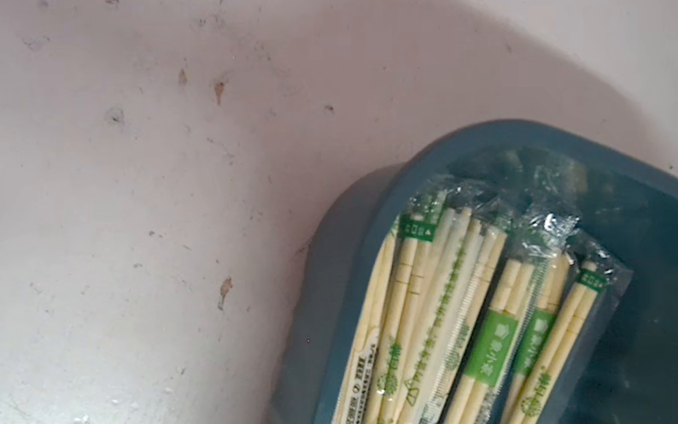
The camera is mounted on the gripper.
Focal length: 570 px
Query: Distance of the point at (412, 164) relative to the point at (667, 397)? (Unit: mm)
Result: 157 mm
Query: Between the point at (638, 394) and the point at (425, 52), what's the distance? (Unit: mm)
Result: 155 mm
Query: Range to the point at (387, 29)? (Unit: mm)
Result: 215 mm
